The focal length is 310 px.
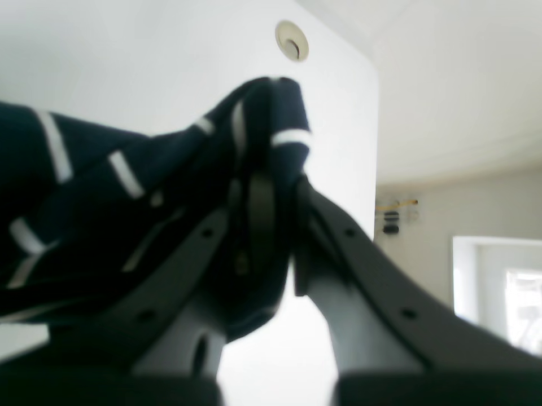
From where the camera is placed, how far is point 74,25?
1.014ft

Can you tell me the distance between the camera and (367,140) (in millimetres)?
569

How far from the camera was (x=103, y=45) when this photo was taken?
0.320 metres

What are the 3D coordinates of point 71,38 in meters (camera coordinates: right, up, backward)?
(-0.194, 0.161, -0.305)

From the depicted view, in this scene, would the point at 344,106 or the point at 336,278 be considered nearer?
the point at 336,278

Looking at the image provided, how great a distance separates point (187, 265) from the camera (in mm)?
74

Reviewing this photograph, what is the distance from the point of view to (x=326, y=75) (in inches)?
20.49

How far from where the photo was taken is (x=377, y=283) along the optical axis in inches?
2.56

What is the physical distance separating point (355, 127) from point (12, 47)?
0.470m

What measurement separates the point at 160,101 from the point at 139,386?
0.350 metres

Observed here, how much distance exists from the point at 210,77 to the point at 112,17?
11.6cm

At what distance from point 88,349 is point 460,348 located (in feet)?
0.201

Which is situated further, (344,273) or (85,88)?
(85,88)

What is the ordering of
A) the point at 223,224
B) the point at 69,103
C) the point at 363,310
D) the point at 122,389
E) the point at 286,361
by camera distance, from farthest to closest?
the point at 286,361 > the point at 69,103 > the point at 223,224 > the point at 363,310 > the point at 122,389

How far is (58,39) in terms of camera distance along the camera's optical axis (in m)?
0.299

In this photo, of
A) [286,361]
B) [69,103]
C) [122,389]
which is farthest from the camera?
[286,361]

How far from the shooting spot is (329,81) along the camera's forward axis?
0.525 m

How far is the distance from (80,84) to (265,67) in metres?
0.235

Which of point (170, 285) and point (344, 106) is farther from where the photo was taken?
point (344, 106)

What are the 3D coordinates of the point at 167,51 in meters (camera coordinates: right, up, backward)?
(-0.119, 0.174, -0.358)

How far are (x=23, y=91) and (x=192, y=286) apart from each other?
0.312m

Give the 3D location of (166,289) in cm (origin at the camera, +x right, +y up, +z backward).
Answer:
(-2.2, -1.8, -6.6)

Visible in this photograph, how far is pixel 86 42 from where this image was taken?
12.28 inches
